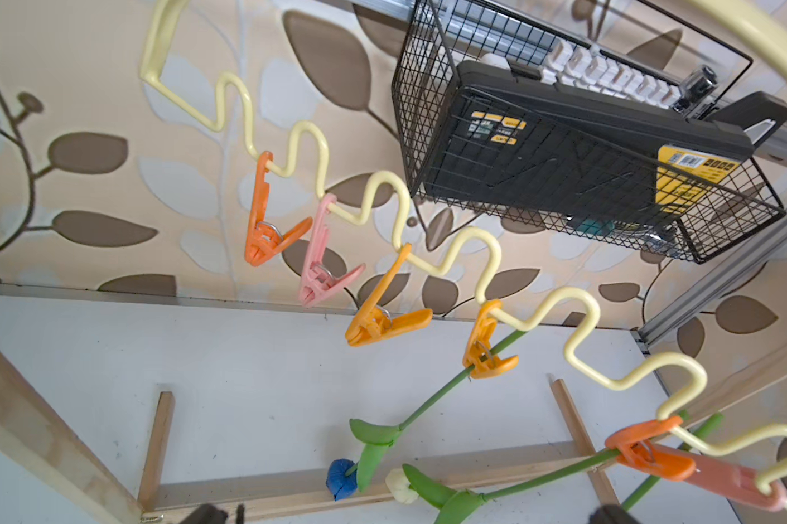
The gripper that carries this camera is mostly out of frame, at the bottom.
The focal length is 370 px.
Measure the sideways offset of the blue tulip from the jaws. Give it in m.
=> Left by 0.075 m.
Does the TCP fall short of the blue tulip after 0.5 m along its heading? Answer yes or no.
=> No.
